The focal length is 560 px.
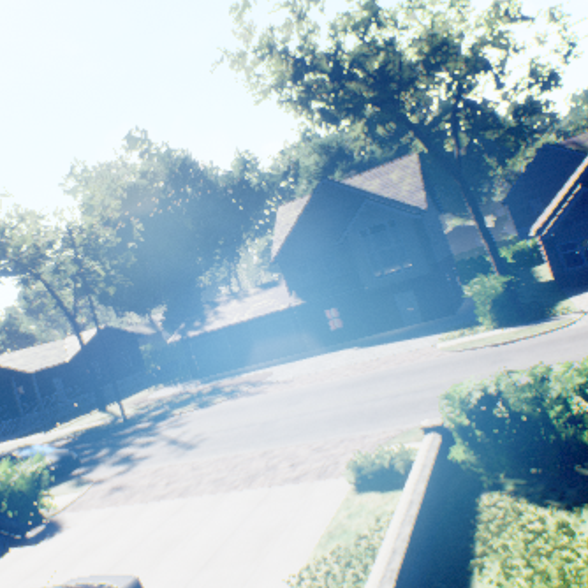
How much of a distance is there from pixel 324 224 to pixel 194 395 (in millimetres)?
14751

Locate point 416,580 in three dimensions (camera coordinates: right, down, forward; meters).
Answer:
(1.60, 3.95, 8.44)

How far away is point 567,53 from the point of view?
2755 centimetres

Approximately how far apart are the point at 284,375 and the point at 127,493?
16373 mm

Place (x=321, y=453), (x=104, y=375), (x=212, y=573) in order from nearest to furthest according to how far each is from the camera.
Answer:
(x=212, y=573)
(x=321, y=453)
(x=104, y=375)

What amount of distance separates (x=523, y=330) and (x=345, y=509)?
1621 centimetres

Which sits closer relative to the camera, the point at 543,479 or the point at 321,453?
the point at 543,479

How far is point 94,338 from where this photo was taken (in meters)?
52.3

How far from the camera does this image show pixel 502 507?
10.5 m

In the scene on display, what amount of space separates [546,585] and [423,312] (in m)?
31.1

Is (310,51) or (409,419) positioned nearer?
(409,419)

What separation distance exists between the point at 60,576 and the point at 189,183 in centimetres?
6231

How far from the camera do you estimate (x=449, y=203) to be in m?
80.1

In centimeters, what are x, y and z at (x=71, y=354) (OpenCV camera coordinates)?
(-2031, 550, 4866)

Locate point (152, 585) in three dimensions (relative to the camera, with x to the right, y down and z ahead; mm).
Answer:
(-2778, 5568, 10755)

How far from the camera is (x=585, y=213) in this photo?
34156mm

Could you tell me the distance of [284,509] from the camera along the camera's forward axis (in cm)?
1289

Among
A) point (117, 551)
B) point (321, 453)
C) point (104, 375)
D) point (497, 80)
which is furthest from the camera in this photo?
point (104, 375)

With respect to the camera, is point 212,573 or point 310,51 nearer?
point 212,573

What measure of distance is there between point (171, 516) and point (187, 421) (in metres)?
12.9

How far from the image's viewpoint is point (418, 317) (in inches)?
1533

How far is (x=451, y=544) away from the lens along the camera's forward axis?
31.5ft

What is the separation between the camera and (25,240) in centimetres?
3844
